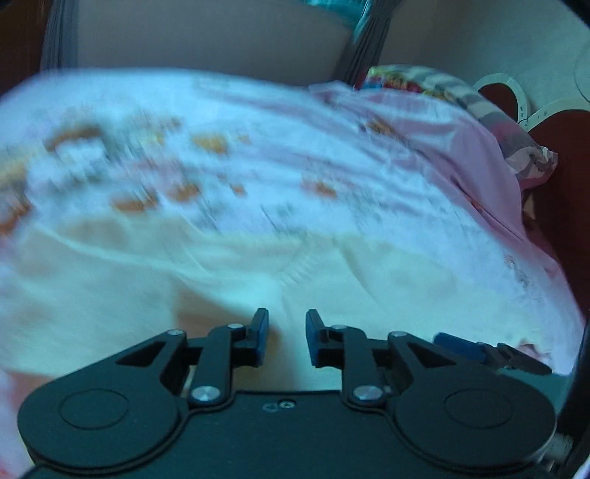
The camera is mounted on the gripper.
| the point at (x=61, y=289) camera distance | 7.2 inches. |
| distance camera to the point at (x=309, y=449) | 1.7 inches. |
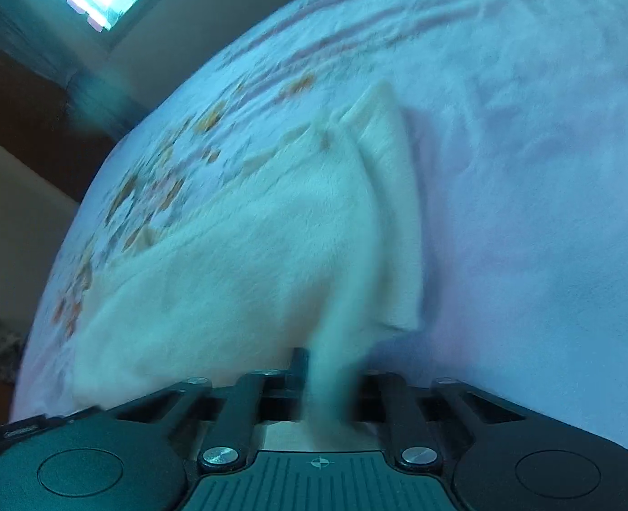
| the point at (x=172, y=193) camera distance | 15.5 inches. |
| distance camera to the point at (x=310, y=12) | 20.7 inches. |
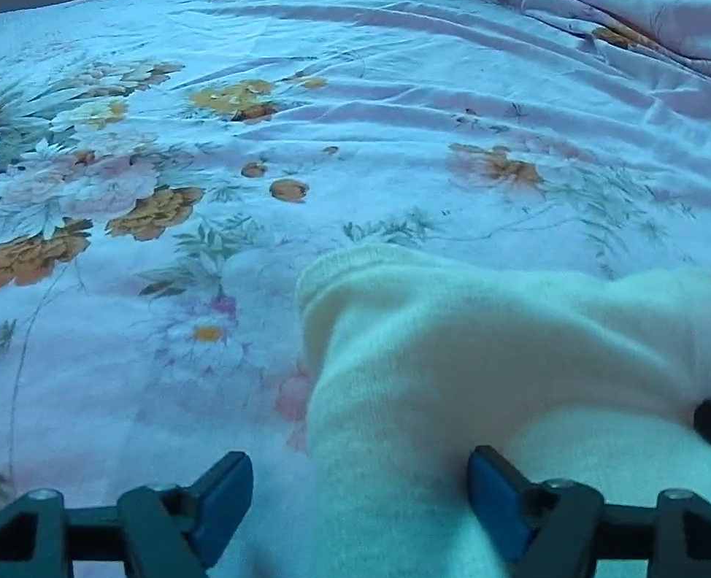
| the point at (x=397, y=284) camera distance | 7.0 inches. |
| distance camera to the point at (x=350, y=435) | 5.8 inches. |
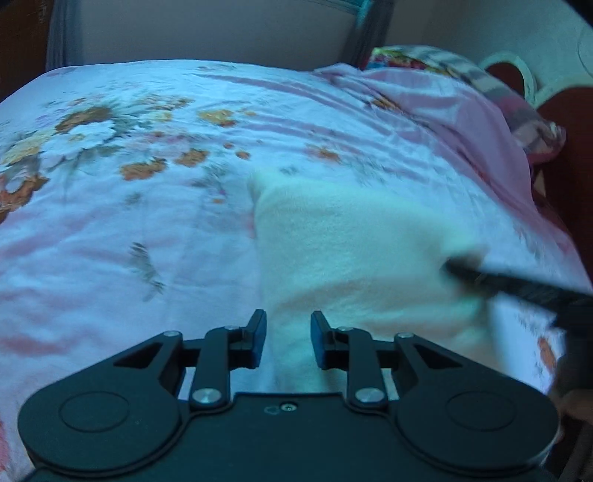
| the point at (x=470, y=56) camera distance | 39.1 inches. |
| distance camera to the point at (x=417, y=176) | 17.8 inches. |
